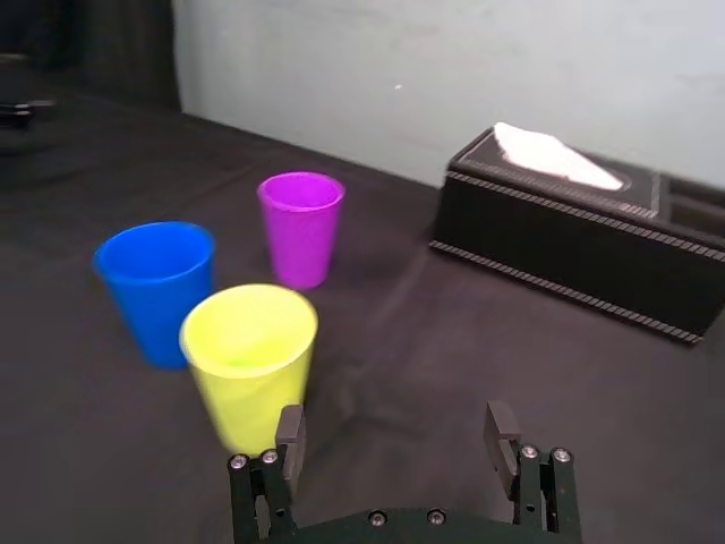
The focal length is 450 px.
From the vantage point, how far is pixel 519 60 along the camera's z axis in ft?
2.22

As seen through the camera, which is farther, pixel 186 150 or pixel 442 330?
pixel 186 150

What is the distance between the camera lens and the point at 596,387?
32.0 centimetres

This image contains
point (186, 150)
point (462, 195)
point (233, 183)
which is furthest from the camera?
point (186, 150)

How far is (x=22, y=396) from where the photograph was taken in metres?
0.27

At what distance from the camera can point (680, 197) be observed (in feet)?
1.23

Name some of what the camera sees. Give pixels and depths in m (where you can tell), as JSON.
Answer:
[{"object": "tissue box", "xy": [566, 239], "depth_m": 0.368}, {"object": "blue cup", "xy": [155, 289], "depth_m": 0.245}, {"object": "yellow-green cup", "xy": [249, 362]}]

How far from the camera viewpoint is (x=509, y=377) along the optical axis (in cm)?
32.0

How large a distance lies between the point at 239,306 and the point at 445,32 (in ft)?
2.13

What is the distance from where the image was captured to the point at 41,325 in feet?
1.04

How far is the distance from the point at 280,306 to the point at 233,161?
391 millimetres

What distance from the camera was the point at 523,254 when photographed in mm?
395

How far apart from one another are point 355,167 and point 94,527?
0.48 meters

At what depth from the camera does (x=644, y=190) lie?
1.232 ft

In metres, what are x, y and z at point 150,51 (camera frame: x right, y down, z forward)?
(-0.430, -0.451, 0.876)

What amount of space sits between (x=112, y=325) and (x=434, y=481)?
249 millimetres

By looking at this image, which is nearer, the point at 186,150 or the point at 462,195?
the point at 462,195

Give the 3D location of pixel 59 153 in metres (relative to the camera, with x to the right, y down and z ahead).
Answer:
(-0.381, -0.155, 0.547)
